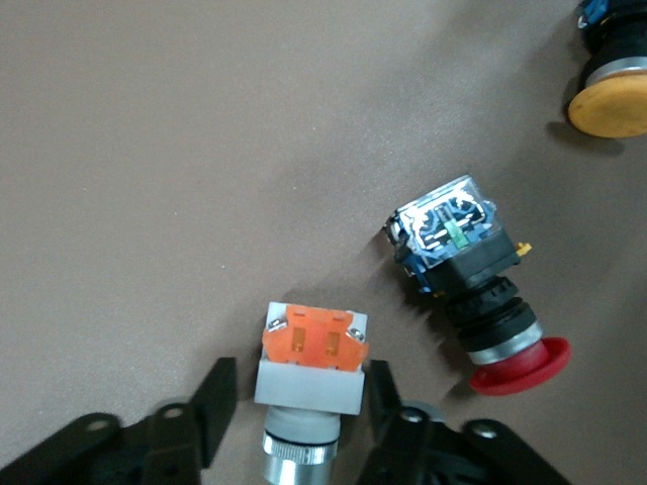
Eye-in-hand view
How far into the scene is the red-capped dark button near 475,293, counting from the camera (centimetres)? In camera coordinates, the red-capped dark button near 475,293 has a depth of 14.3 centimetres.
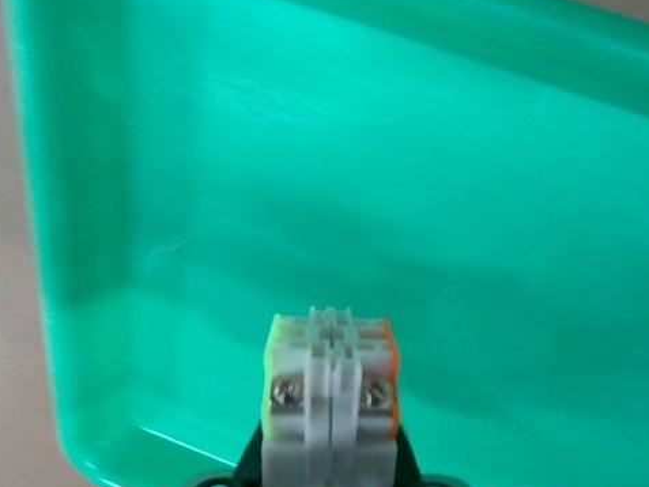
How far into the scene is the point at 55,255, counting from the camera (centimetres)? In camera coordinates, the point at 55,255 has a depth of 19.7 centimetres.
